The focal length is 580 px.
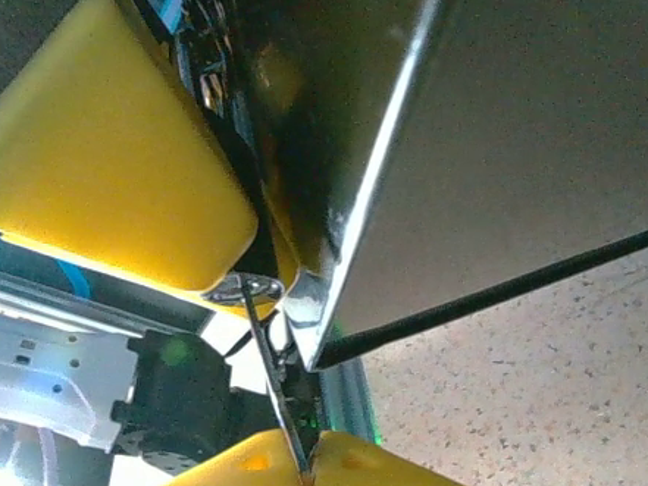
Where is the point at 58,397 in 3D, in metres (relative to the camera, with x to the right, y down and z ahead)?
(-0.166, 0.096, 0.348)

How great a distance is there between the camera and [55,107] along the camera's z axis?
0.065 meters

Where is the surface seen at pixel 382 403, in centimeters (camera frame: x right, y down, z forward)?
(3.9, 10.7, 38.5)

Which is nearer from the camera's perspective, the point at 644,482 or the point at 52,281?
the point at 644,482

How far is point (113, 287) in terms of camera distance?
2.419ft

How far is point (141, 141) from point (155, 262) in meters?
0.016

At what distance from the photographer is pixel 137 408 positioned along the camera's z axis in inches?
14.43

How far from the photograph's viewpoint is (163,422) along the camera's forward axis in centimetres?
36.6

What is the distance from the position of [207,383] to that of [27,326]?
0.404ft

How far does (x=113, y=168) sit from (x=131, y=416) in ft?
1.088

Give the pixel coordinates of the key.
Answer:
(274,369)

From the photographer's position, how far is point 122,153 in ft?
0.227

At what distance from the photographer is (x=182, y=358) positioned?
393 mm

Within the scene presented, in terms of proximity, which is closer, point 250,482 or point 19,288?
point 250,482

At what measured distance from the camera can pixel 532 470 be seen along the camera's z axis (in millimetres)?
269

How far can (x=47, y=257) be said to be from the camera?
69.2 centimetres

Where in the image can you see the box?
[534,82]

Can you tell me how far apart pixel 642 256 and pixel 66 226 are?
0.261m

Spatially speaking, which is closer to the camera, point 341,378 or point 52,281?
point 341,378
